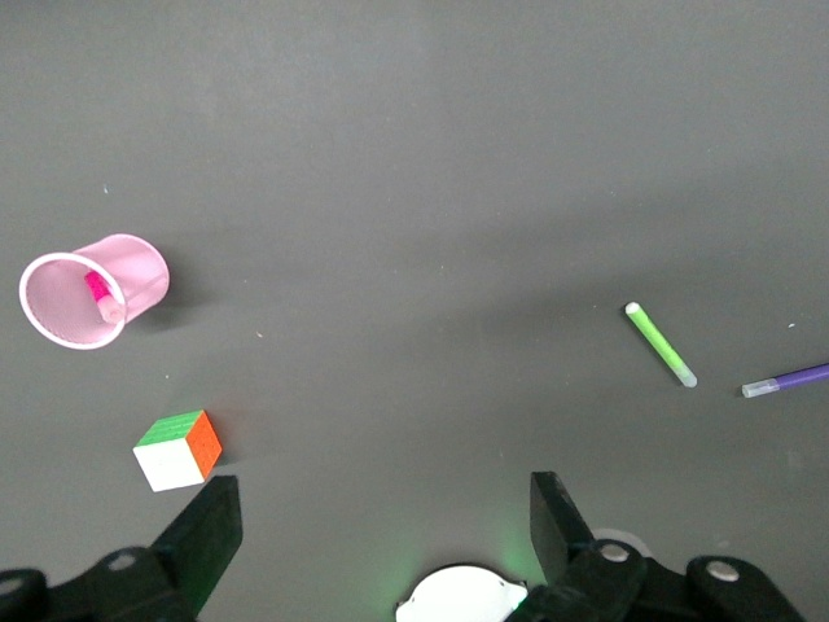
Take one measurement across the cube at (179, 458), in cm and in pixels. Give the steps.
Actual span ≈ 7.8 cm
Edge pixels: (170, 418), (185, 485)
Span in pixels = √((185 − 170)² + (485 − 418)²) = 69 px
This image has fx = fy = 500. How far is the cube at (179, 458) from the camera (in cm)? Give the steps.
Distance = focal length × actual span ÷ span in pixels = 500 × 7.8 ÷ 69 = 56.5 cm
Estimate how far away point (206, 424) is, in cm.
58.8
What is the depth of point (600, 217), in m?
0.519
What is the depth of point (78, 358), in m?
0.564
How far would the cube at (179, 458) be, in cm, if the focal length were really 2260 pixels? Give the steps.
Distance = focal length × actual span ÷ span in pixels = 2260 × 7.8 ÷ 69 = 255.5 cm
